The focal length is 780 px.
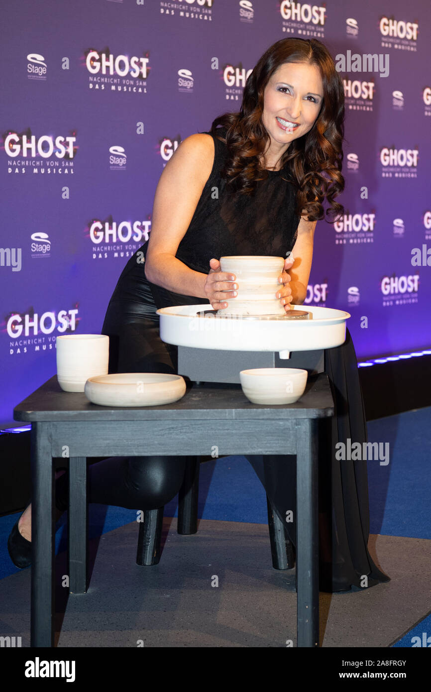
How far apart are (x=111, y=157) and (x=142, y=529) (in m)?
1.76

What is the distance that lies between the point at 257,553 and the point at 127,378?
41.7 inches

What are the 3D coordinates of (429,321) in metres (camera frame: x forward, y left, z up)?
(5.23, -1.44, 0.16)

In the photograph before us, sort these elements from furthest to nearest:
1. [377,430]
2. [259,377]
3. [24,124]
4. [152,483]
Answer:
[377,430]
[24,124]
[152,483]
[259,377]

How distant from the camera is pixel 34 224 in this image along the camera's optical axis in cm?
313

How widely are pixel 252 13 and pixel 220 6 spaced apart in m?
0.25

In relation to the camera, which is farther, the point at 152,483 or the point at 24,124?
the point at 24,124

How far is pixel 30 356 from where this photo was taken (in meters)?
3.17

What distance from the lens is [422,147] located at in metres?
5.04

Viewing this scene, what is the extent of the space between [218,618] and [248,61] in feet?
9.68

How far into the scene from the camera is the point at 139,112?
3.46 m

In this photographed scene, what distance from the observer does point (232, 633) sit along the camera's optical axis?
72.6 inches

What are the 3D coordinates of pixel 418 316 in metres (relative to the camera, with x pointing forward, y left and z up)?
(5.12, -1.33, 0.19)

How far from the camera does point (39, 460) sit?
4.72 feet

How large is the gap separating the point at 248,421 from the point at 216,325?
197mm

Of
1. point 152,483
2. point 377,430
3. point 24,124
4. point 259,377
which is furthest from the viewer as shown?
point 377,430

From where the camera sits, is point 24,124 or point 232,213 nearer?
point 232,213

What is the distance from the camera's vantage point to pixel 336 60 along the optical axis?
175 inches

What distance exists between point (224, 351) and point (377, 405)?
323cm

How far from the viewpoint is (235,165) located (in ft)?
7.05

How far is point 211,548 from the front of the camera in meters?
2.44

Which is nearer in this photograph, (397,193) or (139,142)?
(139,142)
